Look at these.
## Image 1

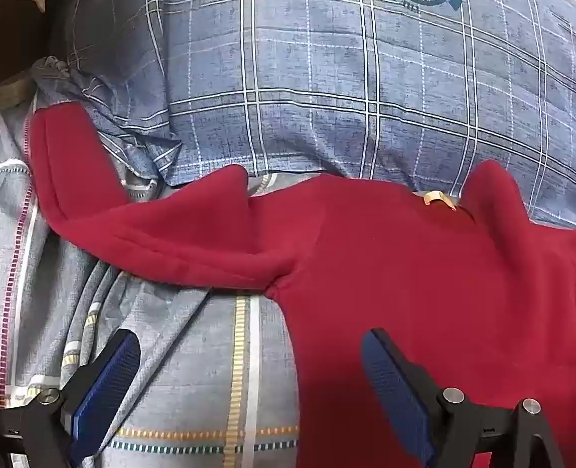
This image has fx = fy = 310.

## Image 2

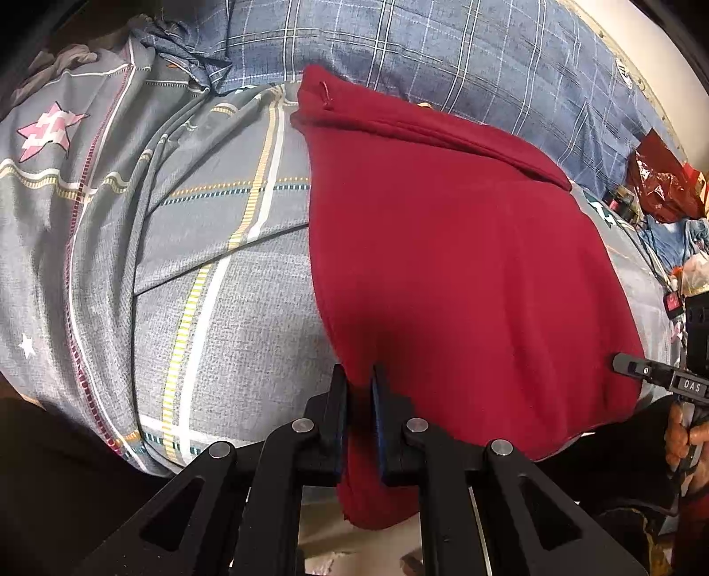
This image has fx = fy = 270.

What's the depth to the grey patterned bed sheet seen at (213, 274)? 16.1 centimeters
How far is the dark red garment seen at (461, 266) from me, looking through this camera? 18.3 centimeters
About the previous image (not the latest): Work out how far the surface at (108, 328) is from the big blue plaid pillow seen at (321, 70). 36.3 centimeters
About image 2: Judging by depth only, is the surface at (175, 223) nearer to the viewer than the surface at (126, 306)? nope
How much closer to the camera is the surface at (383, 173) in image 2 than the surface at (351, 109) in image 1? 14.8 centimeters
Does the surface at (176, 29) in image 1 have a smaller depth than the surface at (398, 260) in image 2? nope
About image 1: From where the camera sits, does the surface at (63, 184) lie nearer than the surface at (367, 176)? yep
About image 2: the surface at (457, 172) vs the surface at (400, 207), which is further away the surface at (457, 172)
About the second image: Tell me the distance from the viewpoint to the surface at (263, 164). 22.0 centimeters
